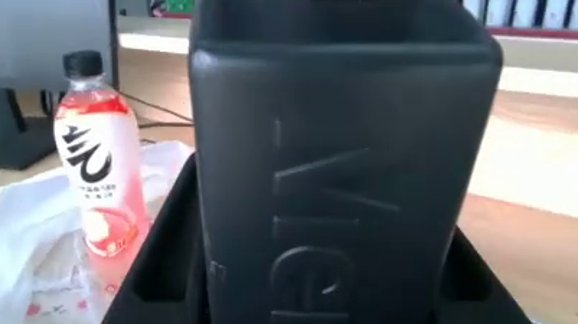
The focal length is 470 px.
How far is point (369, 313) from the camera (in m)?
0.075
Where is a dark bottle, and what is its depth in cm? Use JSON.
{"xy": [345, 62], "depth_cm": 5.2}
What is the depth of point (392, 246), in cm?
6.7
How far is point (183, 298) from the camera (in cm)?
8.2
